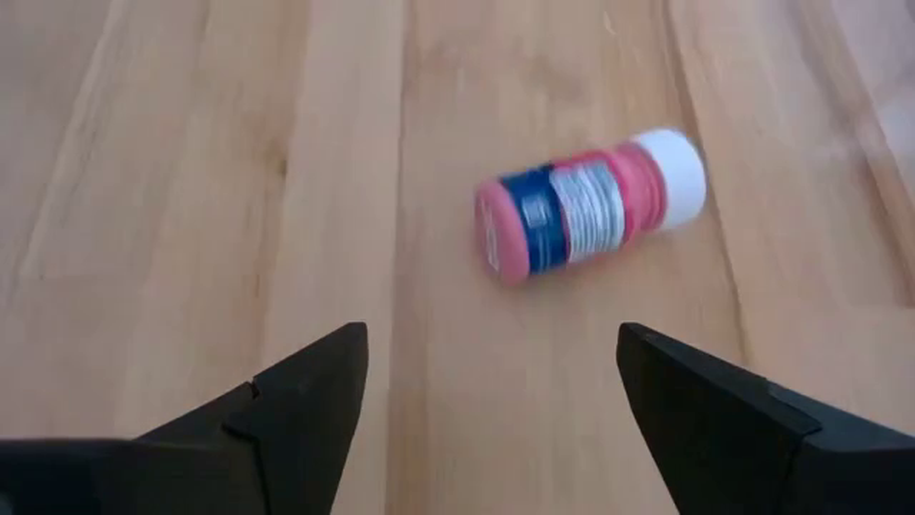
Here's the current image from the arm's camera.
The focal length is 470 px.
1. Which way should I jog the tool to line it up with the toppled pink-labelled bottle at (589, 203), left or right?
right
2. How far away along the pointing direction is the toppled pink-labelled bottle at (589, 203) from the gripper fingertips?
approx. 7 cm
